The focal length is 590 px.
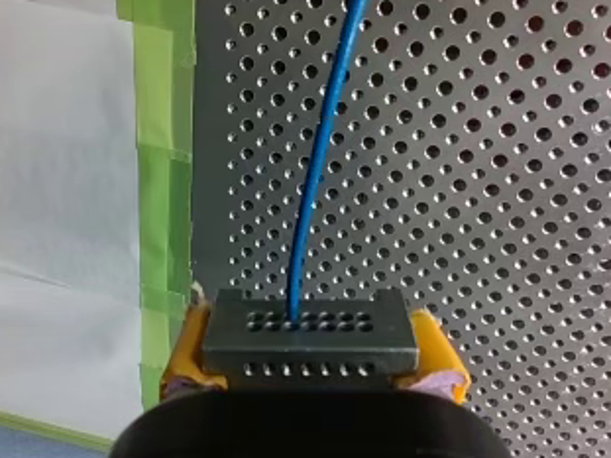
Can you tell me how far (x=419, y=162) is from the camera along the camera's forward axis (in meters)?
0.376

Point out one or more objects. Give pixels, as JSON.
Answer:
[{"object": "blue cable", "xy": [315, 168]}, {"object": "connector", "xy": [311, 333]}]

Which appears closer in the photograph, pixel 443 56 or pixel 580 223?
pixel 443 56

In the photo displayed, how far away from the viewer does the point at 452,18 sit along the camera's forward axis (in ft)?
1.081

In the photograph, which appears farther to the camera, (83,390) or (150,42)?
(83,390)

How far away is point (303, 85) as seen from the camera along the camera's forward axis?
14.43 inches

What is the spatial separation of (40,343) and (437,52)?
0.449 meters

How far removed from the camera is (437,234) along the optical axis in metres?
0.399

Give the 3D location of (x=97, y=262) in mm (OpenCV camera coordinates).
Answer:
(-172, 28, 488)

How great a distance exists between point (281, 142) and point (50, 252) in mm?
241

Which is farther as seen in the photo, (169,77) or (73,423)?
(73,423)

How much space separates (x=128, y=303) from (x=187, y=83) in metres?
0.210

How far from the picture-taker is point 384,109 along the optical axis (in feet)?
1.192

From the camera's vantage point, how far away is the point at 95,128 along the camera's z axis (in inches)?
16.52

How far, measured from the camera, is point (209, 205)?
428 mm

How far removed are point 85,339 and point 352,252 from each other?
276 millimetres

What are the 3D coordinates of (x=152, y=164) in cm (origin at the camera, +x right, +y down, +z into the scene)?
(-10.9, -4.6, 42.1)

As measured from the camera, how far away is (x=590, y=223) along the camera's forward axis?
1.217 feet
